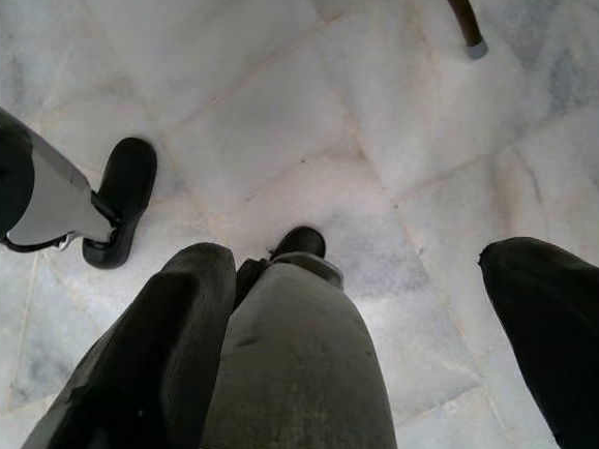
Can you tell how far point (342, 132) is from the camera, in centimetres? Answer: 60.5
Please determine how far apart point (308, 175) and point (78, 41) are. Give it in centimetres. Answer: 38.9
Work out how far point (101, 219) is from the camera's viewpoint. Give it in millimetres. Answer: 500
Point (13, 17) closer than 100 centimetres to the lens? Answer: Yes
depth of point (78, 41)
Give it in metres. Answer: 0.595
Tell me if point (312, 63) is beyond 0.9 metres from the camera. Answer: No
